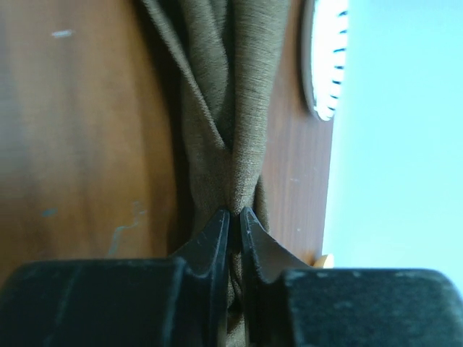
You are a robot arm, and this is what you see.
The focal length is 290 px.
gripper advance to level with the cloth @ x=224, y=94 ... 4.1 cm
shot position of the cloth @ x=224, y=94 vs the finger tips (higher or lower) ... higher
